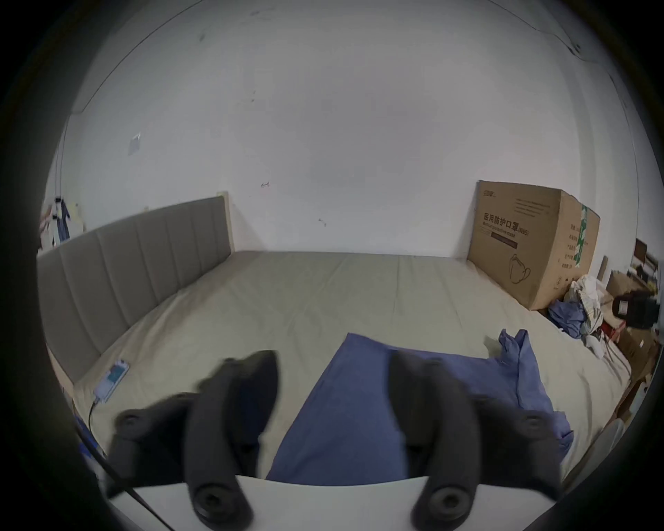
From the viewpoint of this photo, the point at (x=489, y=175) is 86.1 cm away.
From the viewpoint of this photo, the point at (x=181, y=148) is 93.1 cm away.
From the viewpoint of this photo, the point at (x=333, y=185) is 100.4 cm away.
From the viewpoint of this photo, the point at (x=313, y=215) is 107.5 cm away.
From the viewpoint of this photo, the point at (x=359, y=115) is 83.5 cm away.
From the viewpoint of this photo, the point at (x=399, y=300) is 64.3 cm away.
